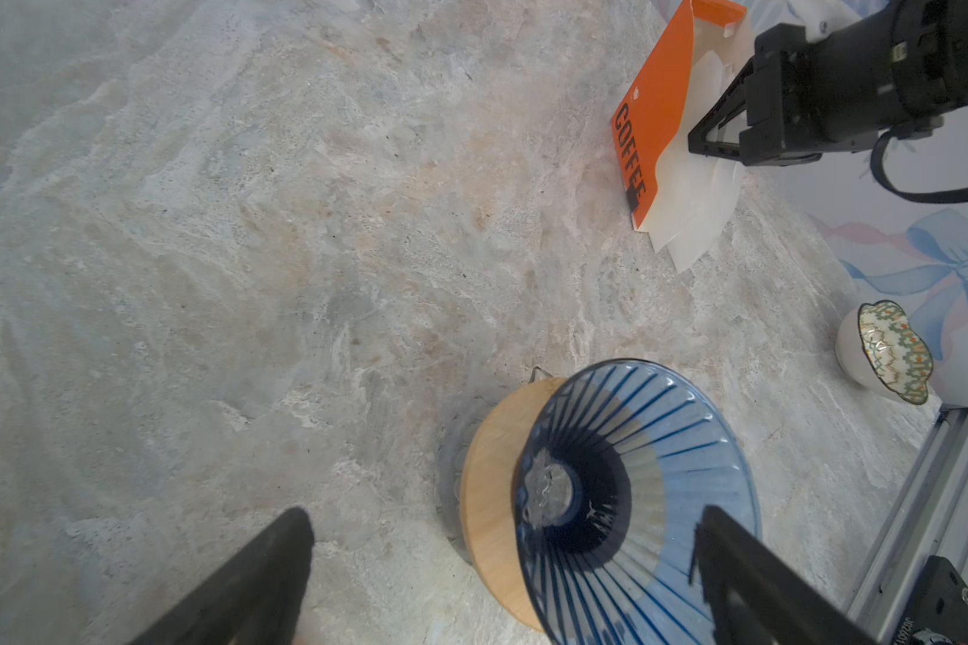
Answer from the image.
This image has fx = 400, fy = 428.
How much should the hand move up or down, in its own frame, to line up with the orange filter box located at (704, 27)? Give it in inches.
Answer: up 5 inches
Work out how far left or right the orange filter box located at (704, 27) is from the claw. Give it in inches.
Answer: right 7 inches
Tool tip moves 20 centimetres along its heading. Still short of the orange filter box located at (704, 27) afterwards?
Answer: yep
